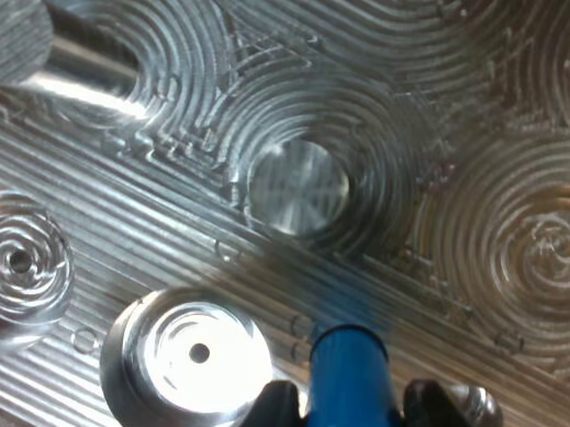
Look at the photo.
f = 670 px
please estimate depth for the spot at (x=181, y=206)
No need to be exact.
It's roughly 16 centimetres from the lens.
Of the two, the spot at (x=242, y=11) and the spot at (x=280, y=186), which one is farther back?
That would be the spot at (x=242, y=11).
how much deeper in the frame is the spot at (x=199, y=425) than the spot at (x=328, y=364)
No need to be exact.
Something like 3 centimetres.
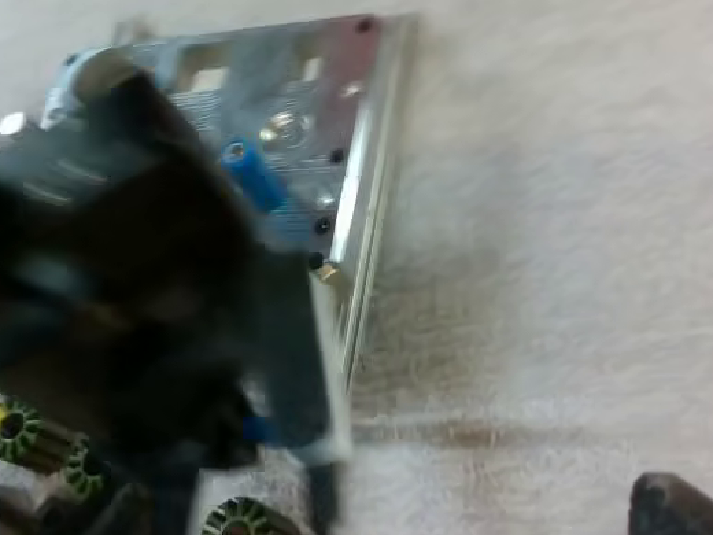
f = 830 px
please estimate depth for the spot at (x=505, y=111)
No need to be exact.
It's roughly 53 centimetres from the lens.
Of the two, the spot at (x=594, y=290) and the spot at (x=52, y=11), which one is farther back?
That would be the spot at (x=52, y=11).
